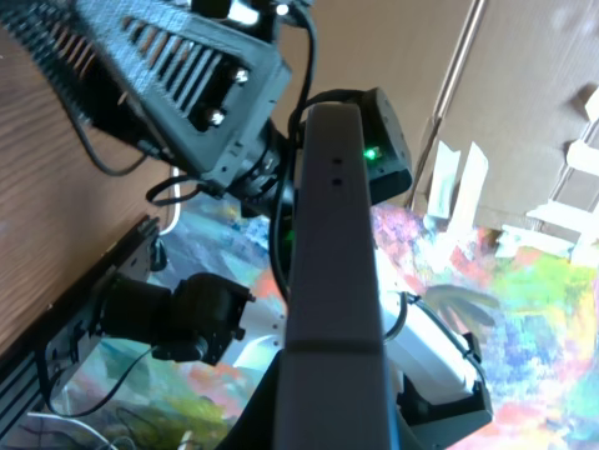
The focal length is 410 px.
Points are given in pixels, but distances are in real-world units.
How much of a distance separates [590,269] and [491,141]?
43.6 cm

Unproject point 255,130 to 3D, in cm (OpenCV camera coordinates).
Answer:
(-2.1, -4.5, 19.4)

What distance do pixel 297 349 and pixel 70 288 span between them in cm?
42.2

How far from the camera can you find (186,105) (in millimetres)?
166

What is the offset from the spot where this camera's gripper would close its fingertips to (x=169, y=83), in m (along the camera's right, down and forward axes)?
(-0.052, -0.089, 0.064)

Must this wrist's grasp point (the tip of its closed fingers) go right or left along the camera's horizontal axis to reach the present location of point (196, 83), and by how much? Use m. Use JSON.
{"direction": "left", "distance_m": 0.043}

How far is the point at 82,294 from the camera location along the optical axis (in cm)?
40.9

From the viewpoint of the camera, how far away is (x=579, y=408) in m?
1.20

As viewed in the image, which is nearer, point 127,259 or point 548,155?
point 127,259

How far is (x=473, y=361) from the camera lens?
1.370ft

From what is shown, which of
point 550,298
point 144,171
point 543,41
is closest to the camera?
point 144,171

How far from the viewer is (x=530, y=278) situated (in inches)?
39.85

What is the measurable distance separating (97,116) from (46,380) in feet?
0.84

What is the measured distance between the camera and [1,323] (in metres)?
0.33

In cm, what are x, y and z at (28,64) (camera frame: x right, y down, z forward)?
(-19.4, -11.5, 29.2)

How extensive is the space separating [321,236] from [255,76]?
12.0cm

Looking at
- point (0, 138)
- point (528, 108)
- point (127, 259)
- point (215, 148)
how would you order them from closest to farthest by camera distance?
1. point (215, 148)
2. point (0, 138)
3. point (127, 259)
4. point (528, 108)

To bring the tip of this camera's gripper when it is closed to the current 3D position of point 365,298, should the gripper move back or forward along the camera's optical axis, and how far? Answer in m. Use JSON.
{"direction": "back", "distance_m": 0.023}

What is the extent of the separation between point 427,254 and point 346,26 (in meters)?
0.57

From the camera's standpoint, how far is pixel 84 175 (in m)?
0.39

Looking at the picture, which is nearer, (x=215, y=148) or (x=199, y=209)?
(x=215, y=148)

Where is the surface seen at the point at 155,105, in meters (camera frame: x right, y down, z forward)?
(-0.056, -0.046, 0.157)

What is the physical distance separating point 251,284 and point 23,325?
31.45 inches

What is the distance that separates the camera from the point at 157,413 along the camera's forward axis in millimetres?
1435

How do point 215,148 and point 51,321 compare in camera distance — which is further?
point 51,321

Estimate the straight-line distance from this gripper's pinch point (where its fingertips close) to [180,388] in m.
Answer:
1.41

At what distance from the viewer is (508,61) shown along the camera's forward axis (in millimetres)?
777
